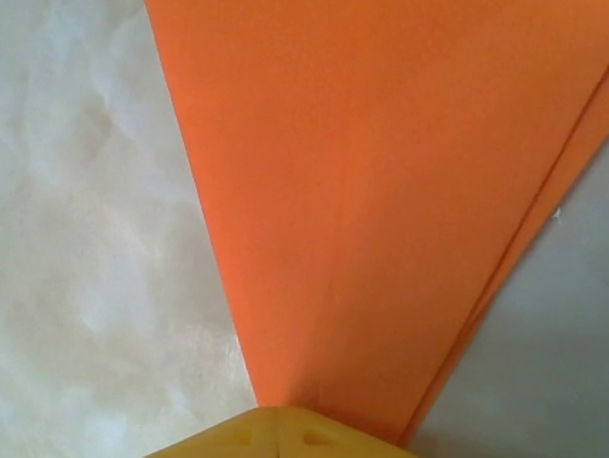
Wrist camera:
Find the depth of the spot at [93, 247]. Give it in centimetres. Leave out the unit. 11.7
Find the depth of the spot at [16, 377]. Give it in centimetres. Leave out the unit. 13.3
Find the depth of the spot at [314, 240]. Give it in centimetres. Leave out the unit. 8.9
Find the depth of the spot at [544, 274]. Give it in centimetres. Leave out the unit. 7.4
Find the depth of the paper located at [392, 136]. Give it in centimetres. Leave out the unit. 8.2
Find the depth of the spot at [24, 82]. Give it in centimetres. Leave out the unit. 12.7
